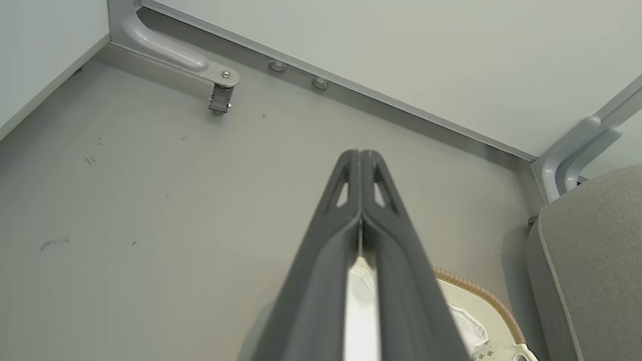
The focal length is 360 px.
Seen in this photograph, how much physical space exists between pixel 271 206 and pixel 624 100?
78.9 centimetres

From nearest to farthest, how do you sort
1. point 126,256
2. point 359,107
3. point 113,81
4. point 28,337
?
point 28,337 → point 126,256 → point 113,81 → point 359,107

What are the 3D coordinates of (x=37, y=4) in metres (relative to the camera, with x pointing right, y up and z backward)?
(-0.348, 0.216, -0.437)

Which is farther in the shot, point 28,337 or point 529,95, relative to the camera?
point 529,95

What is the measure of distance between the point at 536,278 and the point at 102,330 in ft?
2.260

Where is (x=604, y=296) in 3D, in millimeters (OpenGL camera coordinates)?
(418, -172, -483)

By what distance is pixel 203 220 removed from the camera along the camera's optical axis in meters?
0.580

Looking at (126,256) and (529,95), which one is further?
(529,95)

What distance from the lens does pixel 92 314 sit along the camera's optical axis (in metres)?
0.459

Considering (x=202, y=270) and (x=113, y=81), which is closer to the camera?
(x=202, y=270)

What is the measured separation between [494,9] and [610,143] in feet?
1.543

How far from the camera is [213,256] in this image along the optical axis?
550 millimetres

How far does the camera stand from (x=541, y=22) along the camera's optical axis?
0.620 metres

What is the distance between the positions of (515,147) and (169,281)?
2.668ft

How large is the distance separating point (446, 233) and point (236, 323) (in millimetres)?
447

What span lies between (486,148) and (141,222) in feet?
2.825

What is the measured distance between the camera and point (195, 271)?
1.734 ft

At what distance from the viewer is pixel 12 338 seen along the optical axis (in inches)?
16.43

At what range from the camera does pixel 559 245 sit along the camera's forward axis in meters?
0.583

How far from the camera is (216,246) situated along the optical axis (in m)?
0.561

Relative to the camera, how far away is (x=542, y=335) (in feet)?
2.090

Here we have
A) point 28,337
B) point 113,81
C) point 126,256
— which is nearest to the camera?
point 28,337

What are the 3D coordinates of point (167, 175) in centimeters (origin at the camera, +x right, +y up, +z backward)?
(-25.2, 0.9, -60.7)
